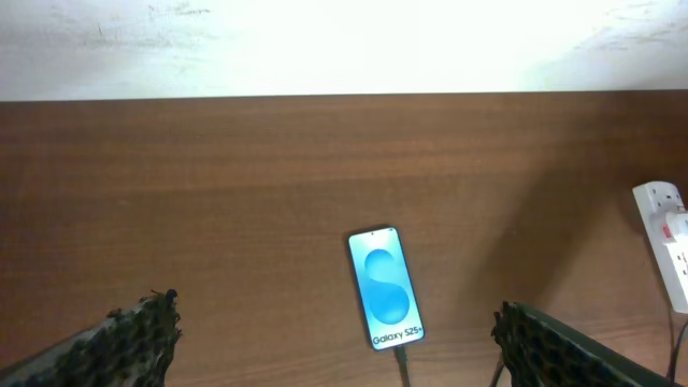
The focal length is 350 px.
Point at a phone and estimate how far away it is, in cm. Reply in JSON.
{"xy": [383, 278], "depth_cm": 48.7}
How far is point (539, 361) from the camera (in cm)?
8.3
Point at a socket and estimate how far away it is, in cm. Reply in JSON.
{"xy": [658, 198], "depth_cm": 57.1}
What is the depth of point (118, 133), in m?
0.511
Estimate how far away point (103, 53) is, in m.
0.435
